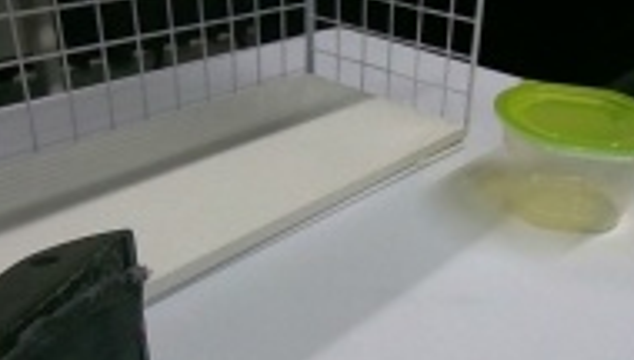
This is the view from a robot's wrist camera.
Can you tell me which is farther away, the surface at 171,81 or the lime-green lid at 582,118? surface at 171,81
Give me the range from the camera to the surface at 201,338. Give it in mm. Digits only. 324
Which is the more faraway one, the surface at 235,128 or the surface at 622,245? surface at 235,128
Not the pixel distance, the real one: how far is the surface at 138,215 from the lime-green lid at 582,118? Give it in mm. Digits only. 260
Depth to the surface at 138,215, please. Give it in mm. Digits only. 393
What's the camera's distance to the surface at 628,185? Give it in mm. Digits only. 391
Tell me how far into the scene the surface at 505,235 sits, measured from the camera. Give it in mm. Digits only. 407
